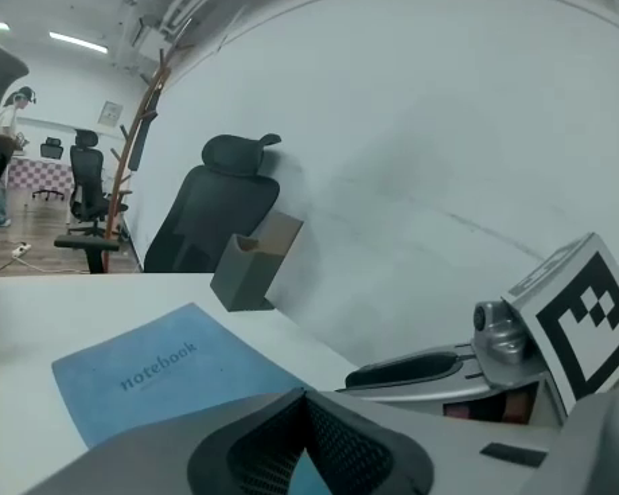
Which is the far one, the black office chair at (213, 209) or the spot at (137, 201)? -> the spot at (137, 201)
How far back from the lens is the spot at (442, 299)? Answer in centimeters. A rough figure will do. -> 37 cm
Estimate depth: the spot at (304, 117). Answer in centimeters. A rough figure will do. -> 65 cm
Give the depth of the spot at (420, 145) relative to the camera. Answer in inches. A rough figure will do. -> 17 in
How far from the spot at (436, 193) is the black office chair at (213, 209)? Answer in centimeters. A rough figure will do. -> 63 cm
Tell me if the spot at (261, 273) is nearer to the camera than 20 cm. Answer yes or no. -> no
